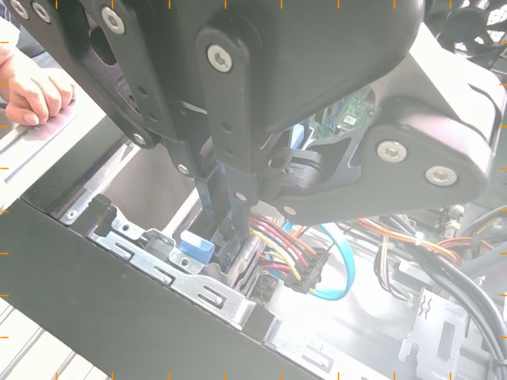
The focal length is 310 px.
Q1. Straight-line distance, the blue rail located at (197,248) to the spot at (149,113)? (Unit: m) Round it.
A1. My estimate is 0.07 m.

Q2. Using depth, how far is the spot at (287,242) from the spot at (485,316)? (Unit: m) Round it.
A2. It comes to 0.12 m.

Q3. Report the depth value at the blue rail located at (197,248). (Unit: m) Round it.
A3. 0.15 m from the camera.

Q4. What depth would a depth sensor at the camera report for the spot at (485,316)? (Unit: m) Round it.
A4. Around 0.17 m.

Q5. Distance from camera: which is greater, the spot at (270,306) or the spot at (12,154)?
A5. It's the spot at (12,154).

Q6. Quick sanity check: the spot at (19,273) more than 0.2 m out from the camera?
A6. No

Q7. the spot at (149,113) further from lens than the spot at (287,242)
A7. No

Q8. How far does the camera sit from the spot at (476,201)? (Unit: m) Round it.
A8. The depth is 0.33 m.

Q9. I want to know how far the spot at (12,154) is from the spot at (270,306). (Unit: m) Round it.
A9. Best guess: 0.35 m.

